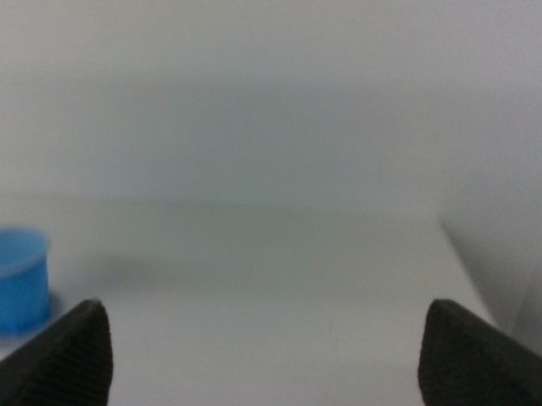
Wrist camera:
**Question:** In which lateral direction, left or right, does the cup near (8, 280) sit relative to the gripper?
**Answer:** left

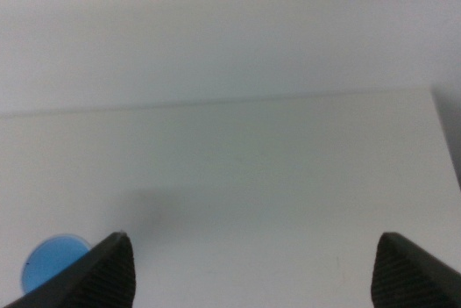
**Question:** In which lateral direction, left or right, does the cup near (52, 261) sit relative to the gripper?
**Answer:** left

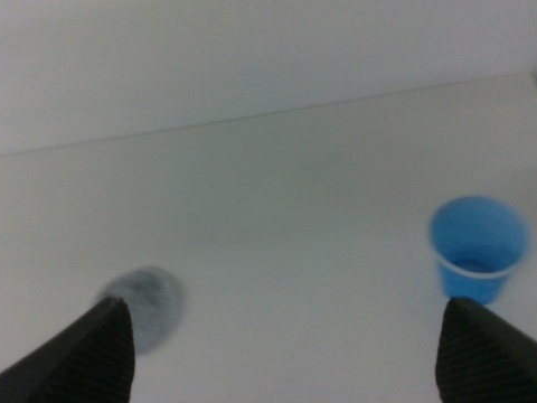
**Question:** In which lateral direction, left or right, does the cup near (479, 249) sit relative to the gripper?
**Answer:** right

